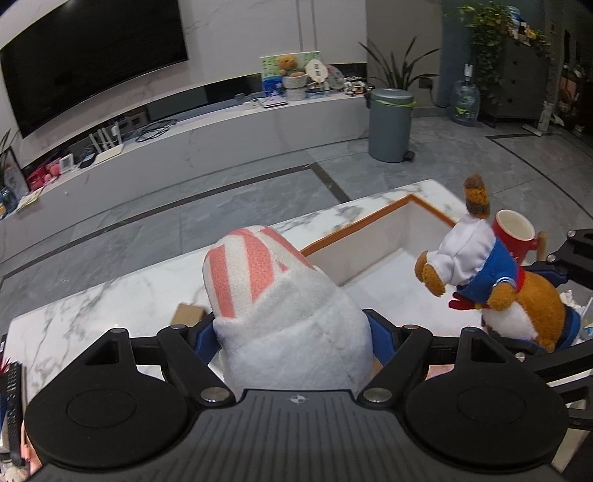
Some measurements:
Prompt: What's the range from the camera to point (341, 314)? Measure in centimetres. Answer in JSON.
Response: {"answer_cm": 11.1}

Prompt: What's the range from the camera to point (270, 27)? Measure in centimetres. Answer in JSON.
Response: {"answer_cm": 114.5}

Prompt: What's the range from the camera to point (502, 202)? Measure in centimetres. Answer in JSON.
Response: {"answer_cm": 101.5}

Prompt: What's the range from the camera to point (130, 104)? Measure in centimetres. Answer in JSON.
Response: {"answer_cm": 117.9}

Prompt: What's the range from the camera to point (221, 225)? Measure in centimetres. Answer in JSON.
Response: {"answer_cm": 107.8}

